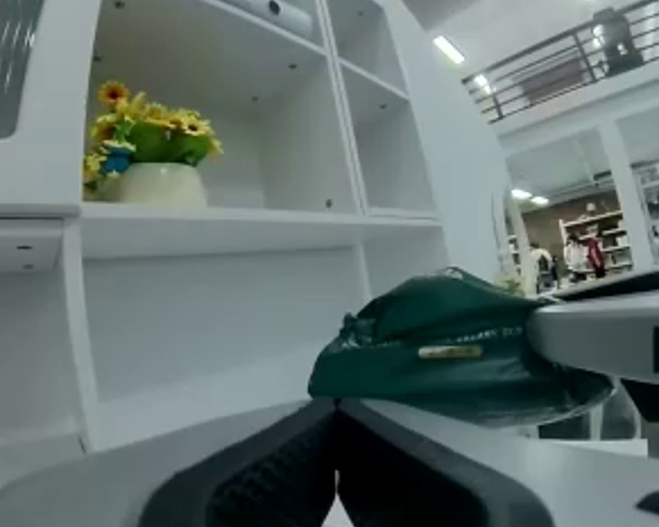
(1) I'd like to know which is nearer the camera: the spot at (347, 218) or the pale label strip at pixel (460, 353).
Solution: The pale label strip at pixel (460, 353)
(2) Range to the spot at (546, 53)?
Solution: 141.7 inches
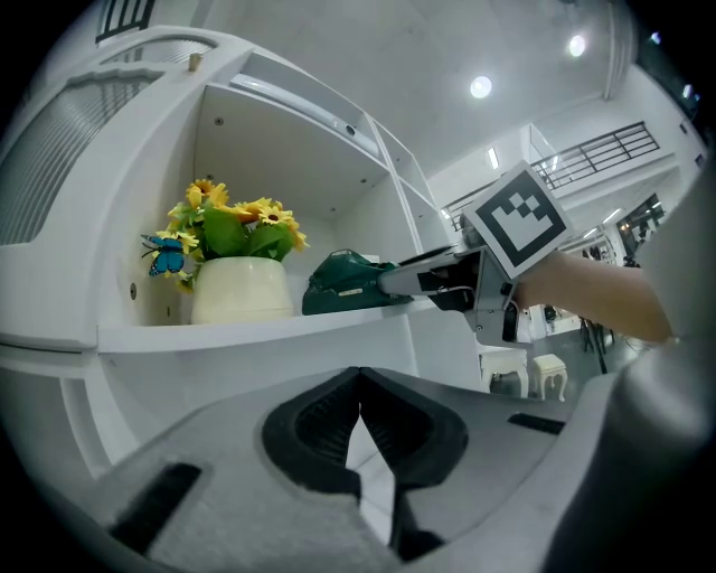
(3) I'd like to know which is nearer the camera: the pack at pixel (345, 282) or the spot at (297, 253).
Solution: The pack at pixel (345, 282)
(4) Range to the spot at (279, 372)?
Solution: 12.4 inches
